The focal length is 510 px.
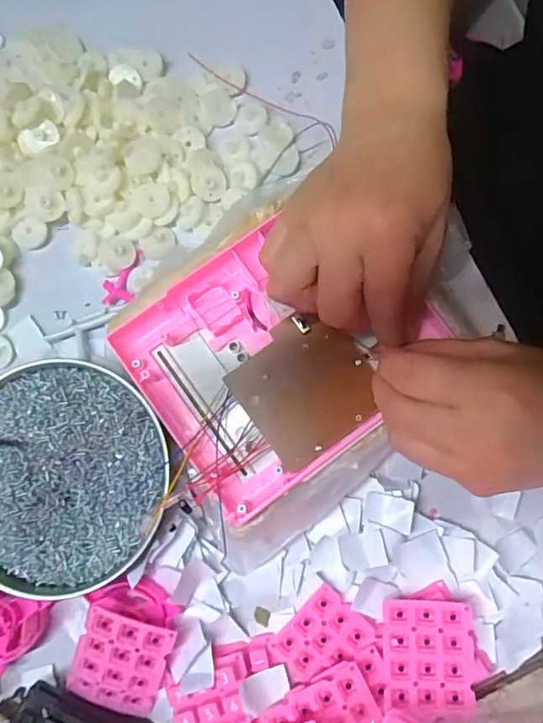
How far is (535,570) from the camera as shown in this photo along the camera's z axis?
29.8cm

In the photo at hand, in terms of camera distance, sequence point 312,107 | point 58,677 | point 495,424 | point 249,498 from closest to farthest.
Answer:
point 495,424 < point 249,498 < point 58,677 < point 312,107

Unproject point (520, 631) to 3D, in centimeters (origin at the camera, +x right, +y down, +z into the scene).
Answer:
(14.8, 16.0, 29.2)

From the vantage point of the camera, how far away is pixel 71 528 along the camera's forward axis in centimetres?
31.5

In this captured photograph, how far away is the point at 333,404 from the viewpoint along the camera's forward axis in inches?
11.53

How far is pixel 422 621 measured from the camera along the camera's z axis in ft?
0.944

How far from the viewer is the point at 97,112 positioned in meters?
0.354

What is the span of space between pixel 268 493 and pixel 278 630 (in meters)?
0.091

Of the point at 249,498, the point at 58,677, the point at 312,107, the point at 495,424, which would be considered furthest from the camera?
the point at 312,107

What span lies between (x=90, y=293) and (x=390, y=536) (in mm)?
251

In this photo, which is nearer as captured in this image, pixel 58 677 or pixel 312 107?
pixel 58 677

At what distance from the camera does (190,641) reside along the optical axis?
30.6 centimetres

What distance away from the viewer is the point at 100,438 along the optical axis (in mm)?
319

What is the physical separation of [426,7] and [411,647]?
351 millimetres

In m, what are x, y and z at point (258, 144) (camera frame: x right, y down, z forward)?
(-0.008, -0.149, 0.355)

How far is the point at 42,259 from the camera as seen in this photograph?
1.191 ft

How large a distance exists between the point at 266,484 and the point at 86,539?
0.115 m

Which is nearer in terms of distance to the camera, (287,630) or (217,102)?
(287,630)

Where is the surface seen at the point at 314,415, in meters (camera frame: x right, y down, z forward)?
(0.025, 0.031, 0.293)

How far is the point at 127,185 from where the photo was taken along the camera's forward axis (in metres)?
0.346

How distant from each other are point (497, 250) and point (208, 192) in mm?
239

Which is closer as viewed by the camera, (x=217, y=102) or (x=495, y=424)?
(x=495, y=424)

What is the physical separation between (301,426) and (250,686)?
0.493 feet
